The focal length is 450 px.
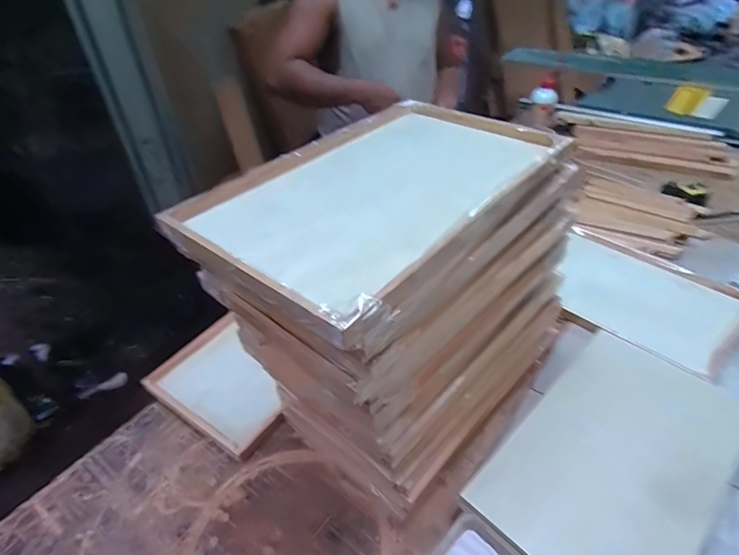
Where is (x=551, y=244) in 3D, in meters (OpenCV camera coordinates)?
(0.237, -0.042, 0.581)

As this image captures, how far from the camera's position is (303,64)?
3.687 ft

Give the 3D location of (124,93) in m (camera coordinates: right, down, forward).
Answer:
(-0.721, -0.540, 1.314)

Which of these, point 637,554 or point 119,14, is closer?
point 637,554

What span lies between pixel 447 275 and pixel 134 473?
21.65 inches

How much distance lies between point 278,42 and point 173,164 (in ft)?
1.998

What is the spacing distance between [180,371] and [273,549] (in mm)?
339

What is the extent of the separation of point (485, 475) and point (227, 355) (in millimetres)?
469

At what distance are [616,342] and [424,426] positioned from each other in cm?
37.2

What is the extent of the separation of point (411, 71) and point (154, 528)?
3.927ft

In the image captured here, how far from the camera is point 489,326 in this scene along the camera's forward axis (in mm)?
557

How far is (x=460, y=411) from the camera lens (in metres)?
0.577

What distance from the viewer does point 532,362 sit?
0.710m

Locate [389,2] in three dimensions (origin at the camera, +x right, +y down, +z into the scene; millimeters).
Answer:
(51, -705, 1149)

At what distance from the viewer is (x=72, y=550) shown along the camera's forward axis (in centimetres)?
57.2

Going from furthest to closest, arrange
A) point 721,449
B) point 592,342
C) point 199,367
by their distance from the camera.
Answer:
point 199,367 > point 592,342 > point 721,449

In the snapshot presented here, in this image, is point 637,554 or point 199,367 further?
point 199,367

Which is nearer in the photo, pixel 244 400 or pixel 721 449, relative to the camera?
pixel 721 449

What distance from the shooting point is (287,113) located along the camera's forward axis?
1.178 m

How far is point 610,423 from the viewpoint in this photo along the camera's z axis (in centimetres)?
60.5

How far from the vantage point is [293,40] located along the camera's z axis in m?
1.108

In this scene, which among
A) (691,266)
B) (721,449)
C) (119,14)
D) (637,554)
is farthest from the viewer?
(119,14)

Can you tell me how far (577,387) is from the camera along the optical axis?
64.2cm
